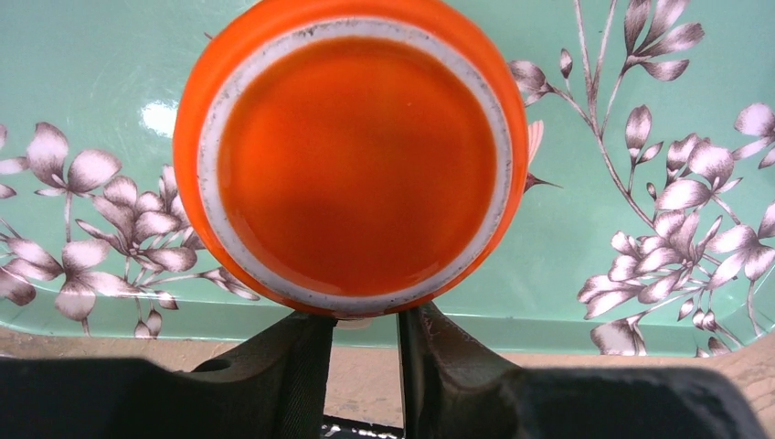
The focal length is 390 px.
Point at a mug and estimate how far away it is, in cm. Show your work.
Location: (351, 136)
Opposite edges: (174, 159), (527, 159)
Size in the image = 527 − 174 = 353 px
Real size ≈ 8.1 cm
Depth = focal length × real size / size in the image = 390 × 8.1 / 353 = 8.9 cm
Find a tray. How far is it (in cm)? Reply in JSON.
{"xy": [614, 276], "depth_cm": 22.7}
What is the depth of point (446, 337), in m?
0.092
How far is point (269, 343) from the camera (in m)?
0.088
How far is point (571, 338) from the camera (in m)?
0.235
